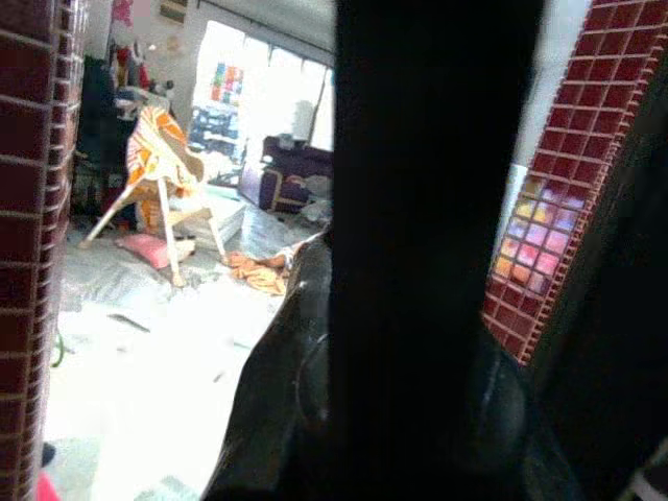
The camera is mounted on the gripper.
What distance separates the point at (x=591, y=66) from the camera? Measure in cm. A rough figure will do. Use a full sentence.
The estimated depth of the point at (x=591, y=66) from the camera is 97 cm.
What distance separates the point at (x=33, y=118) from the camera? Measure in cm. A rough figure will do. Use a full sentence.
The estimated depth of the point at (x=33, y=118) from the camera is 38 cm.
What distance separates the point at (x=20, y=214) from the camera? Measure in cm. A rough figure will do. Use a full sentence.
The estimated depth of the point at (x=20, y=214) from the camera is 40 cm.
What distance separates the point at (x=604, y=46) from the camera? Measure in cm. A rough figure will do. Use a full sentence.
The estimated depth of the point at (x=604, y=46) from the camera is 95 cm.
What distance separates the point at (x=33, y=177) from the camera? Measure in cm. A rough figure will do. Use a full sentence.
The estimated depth of the point at (x=33, y=177) from the camera is 39 cm.
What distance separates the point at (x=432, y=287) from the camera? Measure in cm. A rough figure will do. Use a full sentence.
The estimated depth of the point at (x=432, y=287) from the camera is 6 cm.
